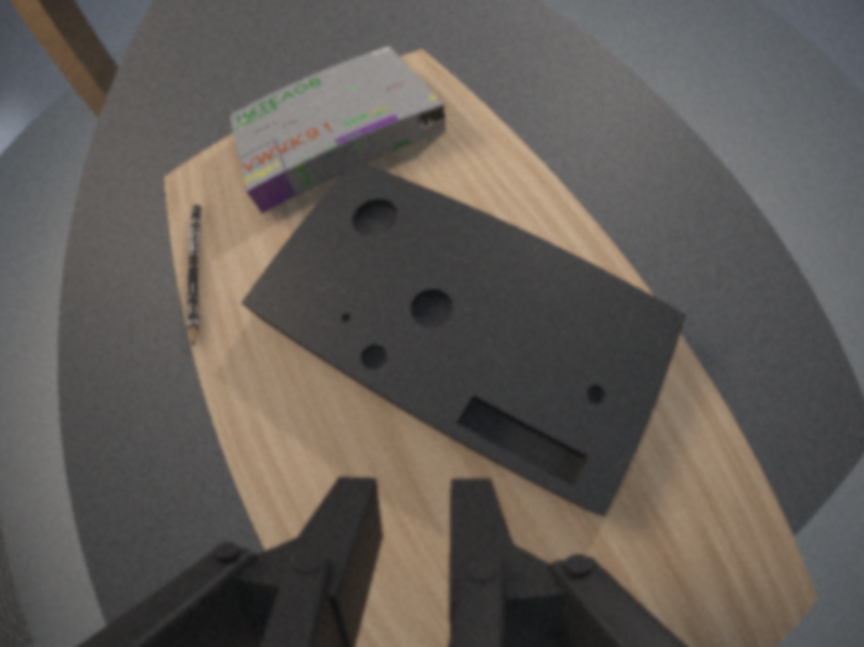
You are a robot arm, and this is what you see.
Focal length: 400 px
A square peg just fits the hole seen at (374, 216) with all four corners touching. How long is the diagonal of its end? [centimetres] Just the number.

2

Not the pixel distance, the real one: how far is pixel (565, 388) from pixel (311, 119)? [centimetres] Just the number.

22

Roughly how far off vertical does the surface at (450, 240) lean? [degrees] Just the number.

90

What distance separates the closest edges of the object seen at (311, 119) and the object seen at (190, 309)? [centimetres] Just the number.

4

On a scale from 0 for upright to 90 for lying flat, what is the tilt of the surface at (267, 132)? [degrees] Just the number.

90

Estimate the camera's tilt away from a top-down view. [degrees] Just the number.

22

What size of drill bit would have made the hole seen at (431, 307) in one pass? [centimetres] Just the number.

2

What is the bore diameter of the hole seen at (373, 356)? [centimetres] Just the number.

1

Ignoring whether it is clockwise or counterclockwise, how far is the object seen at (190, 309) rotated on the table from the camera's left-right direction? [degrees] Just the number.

74

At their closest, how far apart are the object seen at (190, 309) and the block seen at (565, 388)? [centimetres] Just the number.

4

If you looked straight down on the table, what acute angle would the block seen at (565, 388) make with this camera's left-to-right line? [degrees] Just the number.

31

